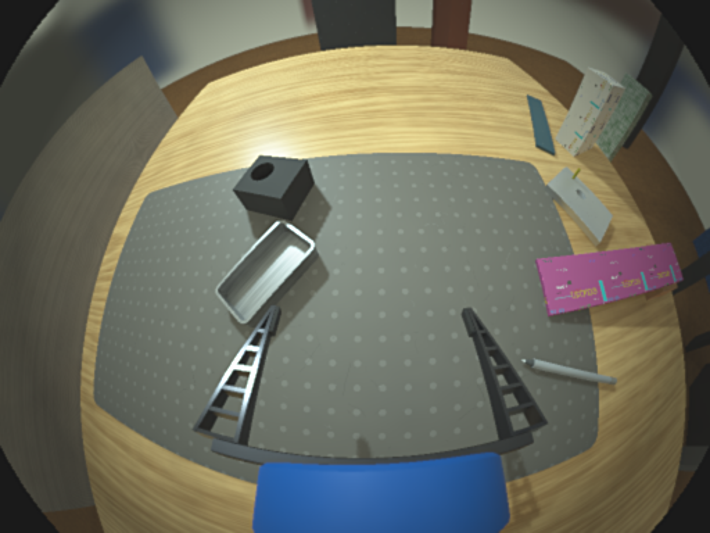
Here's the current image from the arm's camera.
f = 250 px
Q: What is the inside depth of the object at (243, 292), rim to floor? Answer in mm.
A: 14 mm
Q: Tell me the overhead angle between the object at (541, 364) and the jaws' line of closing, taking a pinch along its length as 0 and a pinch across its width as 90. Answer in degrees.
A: 20 degrees
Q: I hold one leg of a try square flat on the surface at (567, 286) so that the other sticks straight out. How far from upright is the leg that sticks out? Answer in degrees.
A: 9 degrees
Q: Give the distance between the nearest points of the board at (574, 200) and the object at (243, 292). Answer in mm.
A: 266 mm
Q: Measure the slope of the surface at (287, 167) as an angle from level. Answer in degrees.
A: 0 degrees
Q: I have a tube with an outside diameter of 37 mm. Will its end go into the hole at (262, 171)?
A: no
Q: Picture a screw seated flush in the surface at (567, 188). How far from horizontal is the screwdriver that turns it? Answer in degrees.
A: 90 degrees
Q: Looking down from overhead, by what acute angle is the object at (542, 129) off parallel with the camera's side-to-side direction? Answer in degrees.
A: 65 degrees
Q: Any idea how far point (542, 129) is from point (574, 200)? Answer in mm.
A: 158 mm
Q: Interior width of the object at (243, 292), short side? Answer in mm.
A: 42 mm
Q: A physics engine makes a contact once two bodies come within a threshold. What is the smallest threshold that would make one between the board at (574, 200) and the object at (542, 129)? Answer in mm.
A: 31 mm
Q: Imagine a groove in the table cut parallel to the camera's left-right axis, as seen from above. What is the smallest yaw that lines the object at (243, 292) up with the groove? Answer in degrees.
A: 51 degrees
